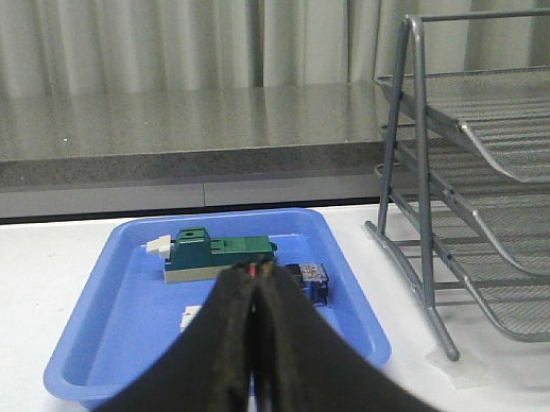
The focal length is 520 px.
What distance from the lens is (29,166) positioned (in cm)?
71.8

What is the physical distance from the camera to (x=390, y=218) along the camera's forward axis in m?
0.689

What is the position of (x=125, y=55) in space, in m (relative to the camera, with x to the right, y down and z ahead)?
(-0.353, -0.355, 1.206)

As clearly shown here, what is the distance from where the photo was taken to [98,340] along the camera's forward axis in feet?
1.527

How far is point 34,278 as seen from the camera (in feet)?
1.946

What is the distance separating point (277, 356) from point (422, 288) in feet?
1.474

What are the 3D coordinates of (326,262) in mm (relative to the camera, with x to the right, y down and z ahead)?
(55, 60, 563)

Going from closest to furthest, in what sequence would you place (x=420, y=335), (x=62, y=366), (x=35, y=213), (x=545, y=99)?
(x=62, y=366)
(x=420, y=335)
(x=545, y=99)
(x=35, y=213)

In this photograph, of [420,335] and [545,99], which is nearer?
[420,335]

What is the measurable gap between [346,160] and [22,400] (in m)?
0.500

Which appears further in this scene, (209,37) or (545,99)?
(209,37)

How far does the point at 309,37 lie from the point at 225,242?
0.781m

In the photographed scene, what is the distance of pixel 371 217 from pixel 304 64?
63.9cm

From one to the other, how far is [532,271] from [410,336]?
0.150 m

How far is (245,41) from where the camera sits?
120.6 centimetres

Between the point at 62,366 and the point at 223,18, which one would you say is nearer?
the point at 62,366

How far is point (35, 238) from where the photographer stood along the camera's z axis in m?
0.698

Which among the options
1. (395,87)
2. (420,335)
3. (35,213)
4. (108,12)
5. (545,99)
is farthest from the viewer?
(108,12)

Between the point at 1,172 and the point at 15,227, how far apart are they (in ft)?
0.263

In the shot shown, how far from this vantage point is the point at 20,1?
3.886 ft

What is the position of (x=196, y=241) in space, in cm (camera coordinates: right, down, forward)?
(-8.4, 3.8, 55.8)

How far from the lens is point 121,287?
0.560m

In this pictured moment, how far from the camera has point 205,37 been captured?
1.210 metres
